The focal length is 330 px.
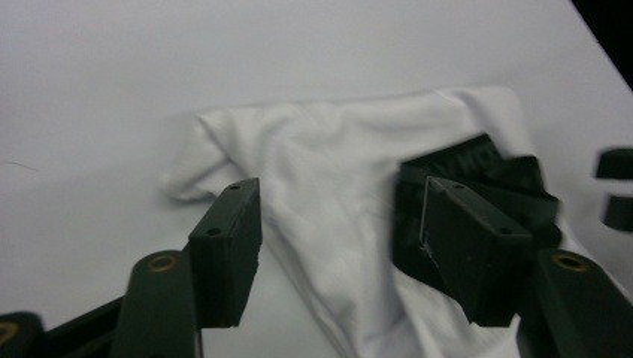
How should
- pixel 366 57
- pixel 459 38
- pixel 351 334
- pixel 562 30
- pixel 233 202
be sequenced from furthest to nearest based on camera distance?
pixel 562 30
pixel 459 38
pixel 366 57
pixel 351 334
pixel 233 202

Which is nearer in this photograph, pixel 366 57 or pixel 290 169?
pixel 290 169

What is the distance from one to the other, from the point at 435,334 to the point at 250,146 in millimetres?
150

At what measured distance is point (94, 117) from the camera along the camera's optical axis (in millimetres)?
156

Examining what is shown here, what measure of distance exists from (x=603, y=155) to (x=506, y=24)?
0.574 feet

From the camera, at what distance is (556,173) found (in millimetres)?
276

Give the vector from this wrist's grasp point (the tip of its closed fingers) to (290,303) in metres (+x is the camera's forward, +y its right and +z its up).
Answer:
(0.050, -0.023, -0.055)

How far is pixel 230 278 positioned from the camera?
70 mm

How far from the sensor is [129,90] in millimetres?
166

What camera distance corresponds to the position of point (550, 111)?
0.995 ft

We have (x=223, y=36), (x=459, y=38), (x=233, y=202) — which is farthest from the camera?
(x=459, y=38)

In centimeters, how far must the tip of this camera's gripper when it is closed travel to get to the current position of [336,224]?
7.5

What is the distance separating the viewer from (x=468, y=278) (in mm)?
77

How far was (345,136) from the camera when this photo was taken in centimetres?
20.8

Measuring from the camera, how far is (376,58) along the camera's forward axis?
0.240 metres

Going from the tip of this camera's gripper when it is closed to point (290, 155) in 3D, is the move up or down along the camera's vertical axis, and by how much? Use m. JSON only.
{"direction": "up", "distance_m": 0.021}

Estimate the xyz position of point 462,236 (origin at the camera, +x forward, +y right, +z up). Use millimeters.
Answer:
(81, 36, -14)

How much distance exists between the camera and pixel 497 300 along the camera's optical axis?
0.236ft

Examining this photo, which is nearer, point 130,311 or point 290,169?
point 130,311

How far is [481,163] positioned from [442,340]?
119 millimetres

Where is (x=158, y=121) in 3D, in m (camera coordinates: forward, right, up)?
(0.167, -0.081, 0.030)

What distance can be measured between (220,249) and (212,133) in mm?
120

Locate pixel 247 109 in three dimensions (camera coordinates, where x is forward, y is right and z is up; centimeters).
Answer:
(18.7, -4.0, 4.0)

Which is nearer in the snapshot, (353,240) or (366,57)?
(353,240)

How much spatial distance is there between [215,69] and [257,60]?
0.027m

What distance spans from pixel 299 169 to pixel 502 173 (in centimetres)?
14.0

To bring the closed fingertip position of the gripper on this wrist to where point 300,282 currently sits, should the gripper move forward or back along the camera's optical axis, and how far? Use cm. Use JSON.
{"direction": "forward", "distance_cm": 5.5}
